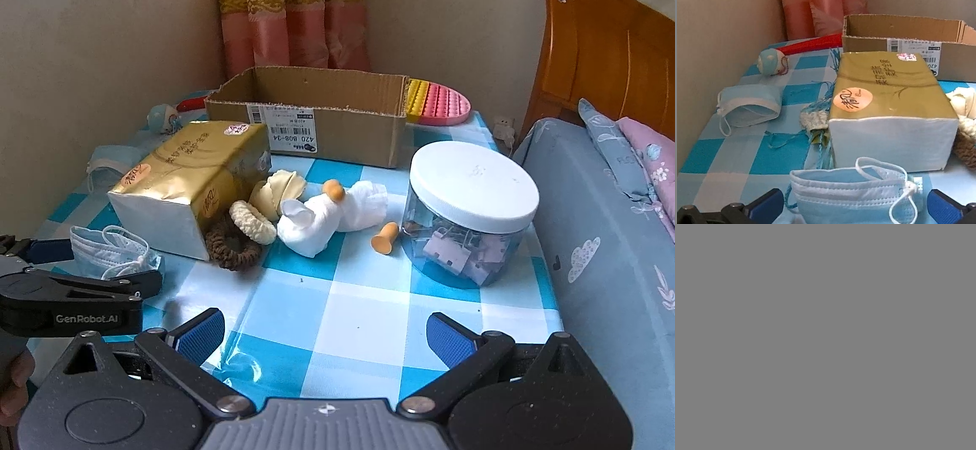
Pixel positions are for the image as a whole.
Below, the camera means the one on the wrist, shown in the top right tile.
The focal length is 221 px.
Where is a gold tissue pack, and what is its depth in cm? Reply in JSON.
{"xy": [888, 105], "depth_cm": 15.6}
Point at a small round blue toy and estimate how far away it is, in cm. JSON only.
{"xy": [772, 61], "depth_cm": 32.2}
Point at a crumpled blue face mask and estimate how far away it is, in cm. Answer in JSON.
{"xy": [858, 200], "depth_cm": 12.5}
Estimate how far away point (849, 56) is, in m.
0.231
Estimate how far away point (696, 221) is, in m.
0.069
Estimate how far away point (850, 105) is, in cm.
15.9
